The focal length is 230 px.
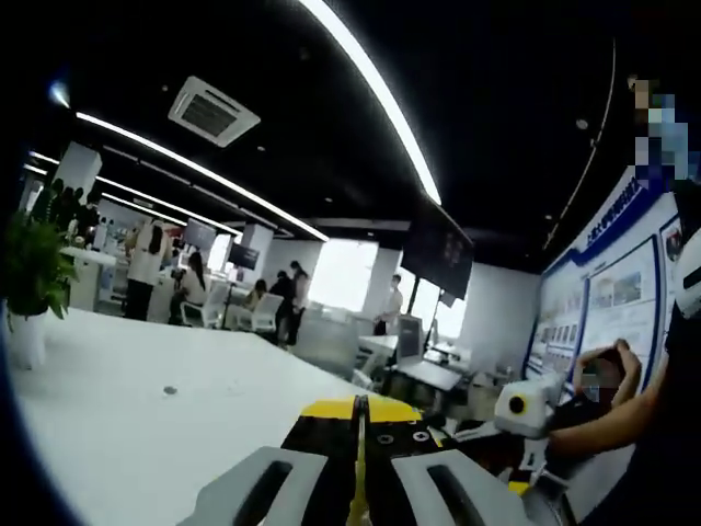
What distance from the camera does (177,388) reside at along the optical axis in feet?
1.342

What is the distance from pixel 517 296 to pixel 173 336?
4.985m

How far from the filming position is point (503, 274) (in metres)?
4.130

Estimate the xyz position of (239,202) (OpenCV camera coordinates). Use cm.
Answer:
(-286.6, -197.5, 457.7)

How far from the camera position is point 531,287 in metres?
3.765

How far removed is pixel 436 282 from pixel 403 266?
24.6cm

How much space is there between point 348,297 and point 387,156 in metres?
3.529

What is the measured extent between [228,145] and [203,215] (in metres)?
4.367

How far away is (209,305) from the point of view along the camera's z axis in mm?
2257

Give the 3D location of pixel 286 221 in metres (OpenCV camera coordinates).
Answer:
(-1.928, -1.648, 5.472)

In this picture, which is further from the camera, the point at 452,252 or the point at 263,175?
the point at 263,175

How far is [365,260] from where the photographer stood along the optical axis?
545.8cm

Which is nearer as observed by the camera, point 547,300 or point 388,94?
point 388,94

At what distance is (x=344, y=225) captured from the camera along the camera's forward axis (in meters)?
4.621

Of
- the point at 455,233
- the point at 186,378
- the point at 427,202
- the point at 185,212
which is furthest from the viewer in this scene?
the point at 185,212

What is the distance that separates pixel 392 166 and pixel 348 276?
10.729 ft

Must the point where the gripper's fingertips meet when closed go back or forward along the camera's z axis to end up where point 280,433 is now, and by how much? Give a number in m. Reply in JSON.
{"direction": "forward", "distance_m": 0.308}

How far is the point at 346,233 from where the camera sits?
5510 millimetres

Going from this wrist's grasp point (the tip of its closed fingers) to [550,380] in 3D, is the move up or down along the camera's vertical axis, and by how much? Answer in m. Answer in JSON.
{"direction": "down", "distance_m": 0.057}

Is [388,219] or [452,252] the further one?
[388,219]

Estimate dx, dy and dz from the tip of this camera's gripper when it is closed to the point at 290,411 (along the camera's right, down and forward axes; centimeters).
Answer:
(-19.4, 28.8, 42.4)

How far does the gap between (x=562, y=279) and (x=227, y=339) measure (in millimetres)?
3866

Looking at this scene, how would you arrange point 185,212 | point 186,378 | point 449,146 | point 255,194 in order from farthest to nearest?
point 185,212, point 255,194, point 449,146, point 186,378

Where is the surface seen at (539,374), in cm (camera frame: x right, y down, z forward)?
(247.3, 121.6, 238.7)

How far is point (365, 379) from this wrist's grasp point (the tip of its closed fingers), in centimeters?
140.8

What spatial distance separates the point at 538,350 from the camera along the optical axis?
280.2cm

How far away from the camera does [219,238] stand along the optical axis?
5.912 meters
